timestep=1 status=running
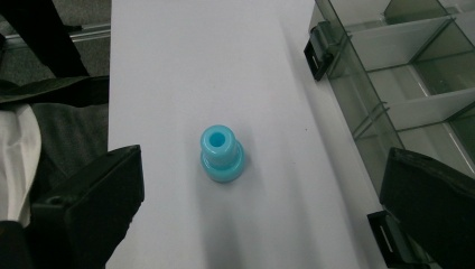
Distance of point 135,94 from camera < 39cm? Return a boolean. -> True
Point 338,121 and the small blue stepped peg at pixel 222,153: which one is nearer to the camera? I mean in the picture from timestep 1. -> The small blue stepped peg at pixel 222,153.
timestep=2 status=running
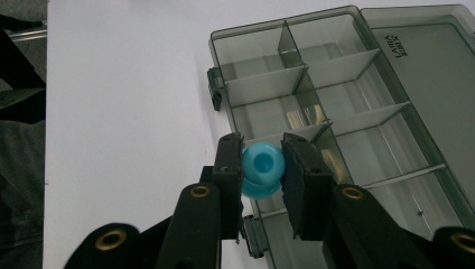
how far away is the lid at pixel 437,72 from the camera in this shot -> 23.2cm.
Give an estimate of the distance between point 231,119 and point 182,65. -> 9.8cm.
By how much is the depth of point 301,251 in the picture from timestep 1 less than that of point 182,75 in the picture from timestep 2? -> 10.0cm.
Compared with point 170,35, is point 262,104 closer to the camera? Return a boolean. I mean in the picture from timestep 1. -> True
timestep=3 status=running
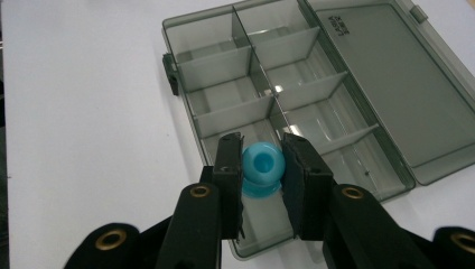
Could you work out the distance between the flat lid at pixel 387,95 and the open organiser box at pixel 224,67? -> 15.8cm.
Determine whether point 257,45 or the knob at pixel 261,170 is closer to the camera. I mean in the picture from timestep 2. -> The knob at pixel 261,170.
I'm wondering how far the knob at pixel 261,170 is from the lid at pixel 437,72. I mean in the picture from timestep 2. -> 24.0cm.
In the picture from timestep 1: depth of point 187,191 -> 14.9cm.
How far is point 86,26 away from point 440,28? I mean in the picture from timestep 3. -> 39.0cm.
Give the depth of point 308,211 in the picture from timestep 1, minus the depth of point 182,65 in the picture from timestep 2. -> -9.6cm.
